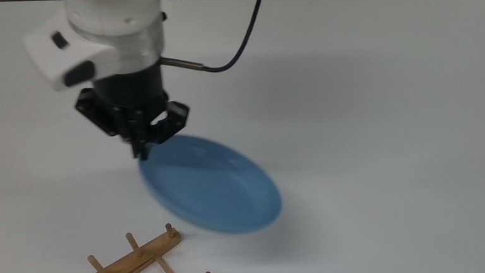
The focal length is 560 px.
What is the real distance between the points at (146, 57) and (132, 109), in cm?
10.6
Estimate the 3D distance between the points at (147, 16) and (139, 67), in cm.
5.4
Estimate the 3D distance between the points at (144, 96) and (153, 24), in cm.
9.0
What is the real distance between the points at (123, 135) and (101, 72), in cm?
15.2
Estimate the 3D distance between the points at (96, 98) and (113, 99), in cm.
5.4
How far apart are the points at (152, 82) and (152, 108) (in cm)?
4.9
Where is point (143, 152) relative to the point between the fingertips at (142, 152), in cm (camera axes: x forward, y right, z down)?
-1.8, 0.6, 0.2
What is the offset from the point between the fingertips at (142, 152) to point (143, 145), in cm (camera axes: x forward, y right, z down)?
-3.2, 1.0, -0.6
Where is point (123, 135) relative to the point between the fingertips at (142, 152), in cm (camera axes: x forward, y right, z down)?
-4.7, -1.2, -1.6
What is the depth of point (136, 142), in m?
0.70
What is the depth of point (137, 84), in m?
0.57
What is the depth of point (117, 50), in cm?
52.1
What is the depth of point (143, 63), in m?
0.55
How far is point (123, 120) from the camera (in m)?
0.65
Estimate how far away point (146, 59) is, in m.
0.55
